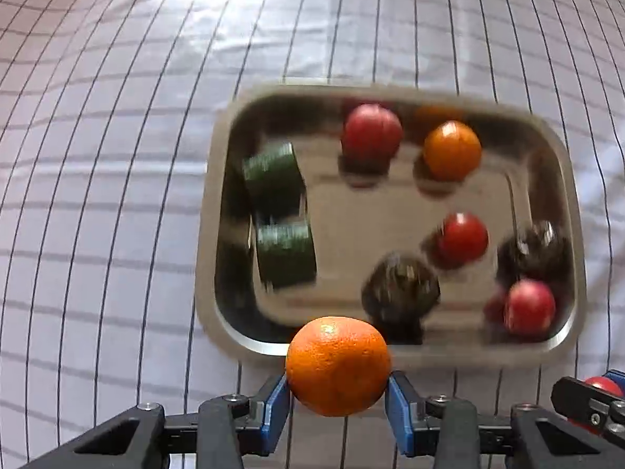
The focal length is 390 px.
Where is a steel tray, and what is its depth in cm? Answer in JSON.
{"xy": [576, 283], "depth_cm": 24.2}
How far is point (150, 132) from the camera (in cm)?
26.1
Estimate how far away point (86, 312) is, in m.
0.237
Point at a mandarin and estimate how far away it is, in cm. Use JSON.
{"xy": [338, 365], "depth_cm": 13.9}
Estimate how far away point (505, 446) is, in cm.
9.1
